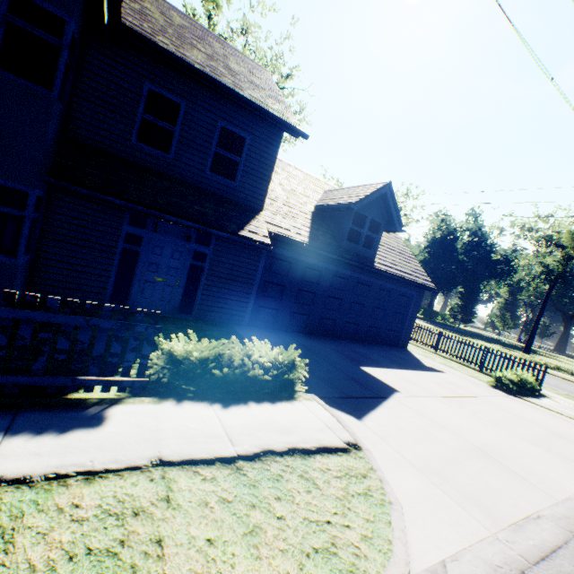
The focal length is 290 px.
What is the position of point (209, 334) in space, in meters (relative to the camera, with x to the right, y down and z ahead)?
(-2.19, 1.36, 8.11)

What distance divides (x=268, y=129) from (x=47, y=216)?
21.9ft

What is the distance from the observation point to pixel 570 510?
4297 mm

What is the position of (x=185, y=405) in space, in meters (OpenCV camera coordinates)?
(-1.46, 1.70, 4.11)

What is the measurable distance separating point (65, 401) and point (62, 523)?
174 cm

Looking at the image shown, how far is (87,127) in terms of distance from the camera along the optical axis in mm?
7086

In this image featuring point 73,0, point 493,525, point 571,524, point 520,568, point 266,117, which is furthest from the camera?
point 266,117

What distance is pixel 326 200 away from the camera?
13375 mm

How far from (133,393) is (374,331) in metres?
11.6

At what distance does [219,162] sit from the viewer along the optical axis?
9203mm

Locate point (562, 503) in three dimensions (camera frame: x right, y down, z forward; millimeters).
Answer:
(4257, 3343, 4430)

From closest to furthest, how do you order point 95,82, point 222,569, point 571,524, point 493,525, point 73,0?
point 222,569
point 493,525
point 571,524
point 73,0
point 95,82

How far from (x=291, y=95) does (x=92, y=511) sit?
32569 mm

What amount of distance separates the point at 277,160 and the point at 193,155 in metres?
7.20

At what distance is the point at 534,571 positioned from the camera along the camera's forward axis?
3.01 metres

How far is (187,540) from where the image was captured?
227 centimetres

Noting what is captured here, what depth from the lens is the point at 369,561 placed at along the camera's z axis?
2.52 metres

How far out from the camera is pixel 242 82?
9.57m

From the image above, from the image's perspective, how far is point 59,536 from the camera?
2053mm

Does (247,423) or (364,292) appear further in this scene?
(364,292)

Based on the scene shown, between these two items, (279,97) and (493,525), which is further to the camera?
(279,97)

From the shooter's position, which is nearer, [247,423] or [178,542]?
[178,542]

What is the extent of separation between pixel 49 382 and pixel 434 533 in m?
4.84
